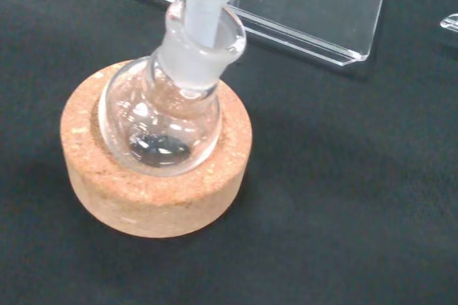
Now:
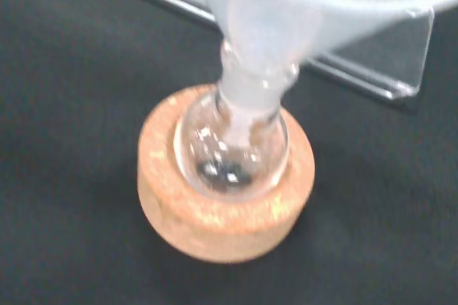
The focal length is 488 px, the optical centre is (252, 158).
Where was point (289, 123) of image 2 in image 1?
[225, 92]
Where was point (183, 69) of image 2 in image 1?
[120, 46]
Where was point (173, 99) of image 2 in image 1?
[100, 72]
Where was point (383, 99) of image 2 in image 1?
[331, 67]
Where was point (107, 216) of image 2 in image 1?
[35, 198]
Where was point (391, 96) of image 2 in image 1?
[341, 64]
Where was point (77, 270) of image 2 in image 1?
[3, 254]
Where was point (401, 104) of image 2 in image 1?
[351, 71]
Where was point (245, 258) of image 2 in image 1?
[183, 233]
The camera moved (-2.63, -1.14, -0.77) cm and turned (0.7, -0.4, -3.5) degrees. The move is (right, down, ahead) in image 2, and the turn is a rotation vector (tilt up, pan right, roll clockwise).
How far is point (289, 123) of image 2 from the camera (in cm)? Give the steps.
Match in image 1: (225, 92)
Lens distortion: small
Corrected for the turn = (225, 92) rotated by (-0.7, 0.4, 3.5) degrees = (232, 97)
Shift in x = 232 - 289 = -57 px
Pixels from centre = 232 - 252 = -20 px
Depth = (focal length * move right - pixels from centre * move ahead) / shift = (488 * (-2.63) - (-20) * (-0.77)) / (-57) = (-1283.44 - 15.4) / (-57) = -1298.84 / (-57) = 22.8 cm
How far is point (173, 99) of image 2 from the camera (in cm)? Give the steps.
Match in image 1: (100, 72)
Lens distortion: small
Corrected for the turn = (100, 72) rotated by (-0.7, 0.4, 3.5) degrees = (109, 69)
Shift in x = 109 - 173 = -64 px
Pixels from centre = 109 - 252 = -143 px
Depth = (focal length * move right - pixels from centre * move ahead) / shift = (488 * (-2.63) - (-143) * (-0.77)) / (-64) = (-1283.44 - 110.11) / (-64) = -1393.55 / (-64) = 21.8 cm
